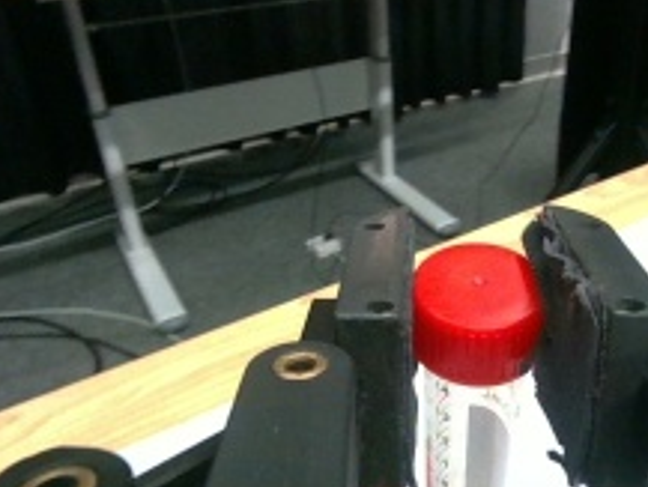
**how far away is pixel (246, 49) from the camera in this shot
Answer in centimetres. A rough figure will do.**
205 cm

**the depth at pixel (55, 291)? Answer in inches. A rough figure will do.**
67 in

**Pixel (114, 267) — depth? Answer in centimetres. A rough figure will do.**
176 cm

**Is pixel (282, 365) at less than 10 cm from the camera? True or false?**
True

